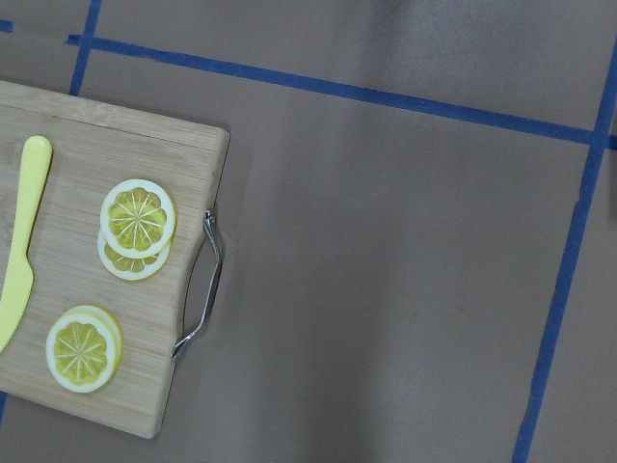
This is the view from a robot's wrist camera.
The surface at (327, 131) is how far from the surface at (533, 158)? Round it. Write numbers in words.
Fifteen centimetres
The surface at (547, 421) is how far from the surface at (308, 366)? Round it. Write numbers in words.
Seventeen centimetres
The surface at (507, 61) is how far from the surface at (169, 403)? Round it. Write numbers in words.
Thirty-five centimetres
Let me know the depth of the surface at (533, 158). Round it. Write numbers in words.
Thirty-one centimetres
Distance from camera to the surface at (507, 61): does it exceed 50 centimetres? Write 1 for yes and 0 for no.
0
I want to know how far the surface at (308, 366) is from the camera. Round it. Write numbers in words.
Thirty-three centimetres
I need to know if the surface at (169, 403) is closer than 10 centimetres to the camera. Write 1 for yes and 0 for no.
0
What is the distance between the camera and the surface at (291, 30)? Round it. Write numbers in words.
Thirty-four centimetres
